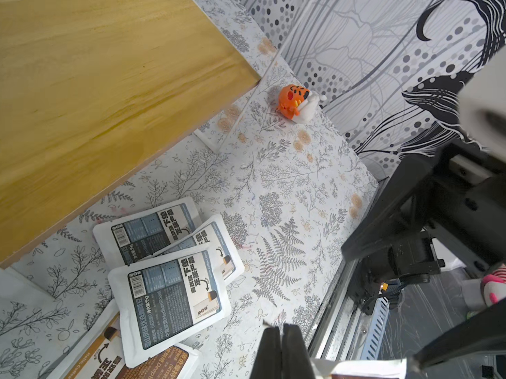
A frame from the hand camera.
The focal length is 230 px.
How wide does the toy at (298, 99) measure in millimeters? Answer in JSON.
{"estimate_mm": 87}
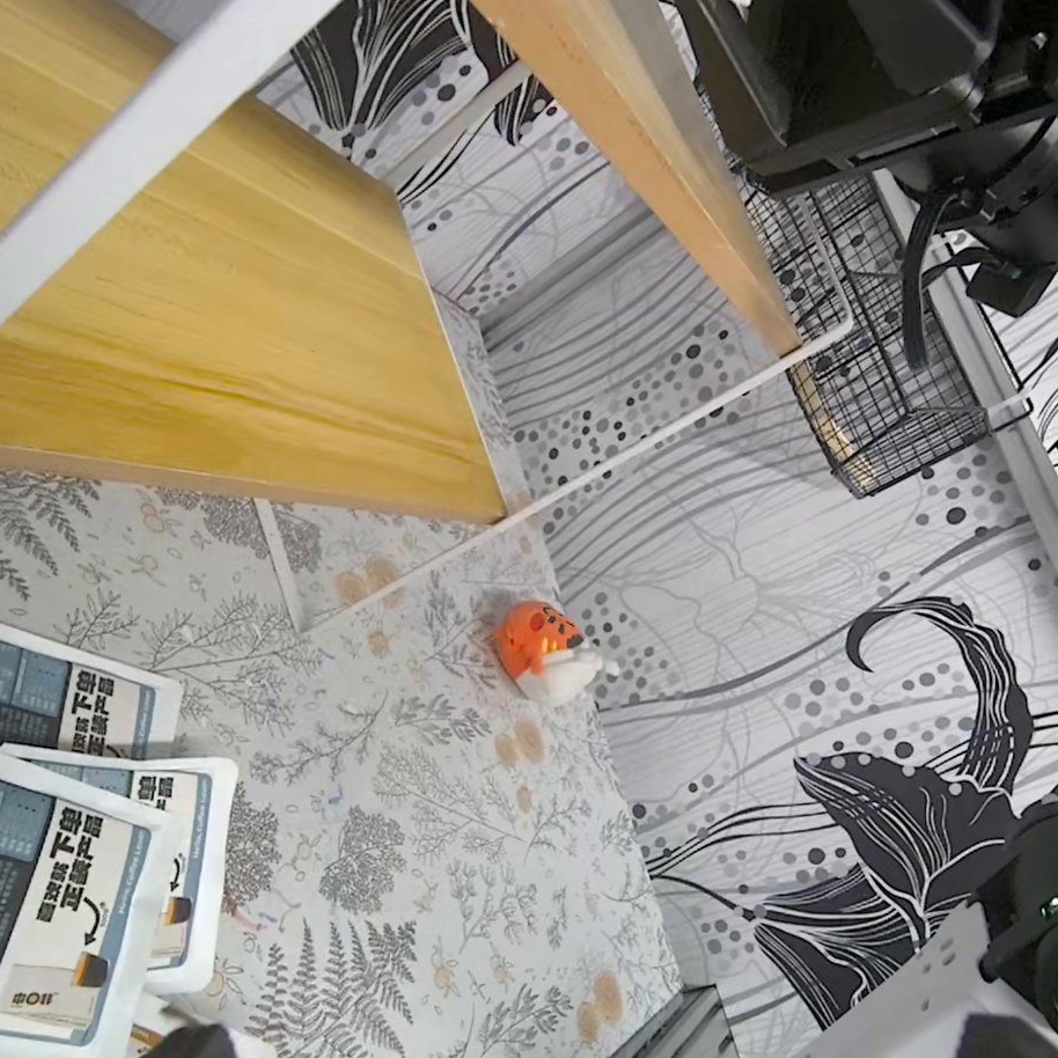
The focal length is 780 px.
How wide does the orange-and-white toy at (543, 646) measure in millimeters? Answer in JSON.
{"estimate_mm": 89}
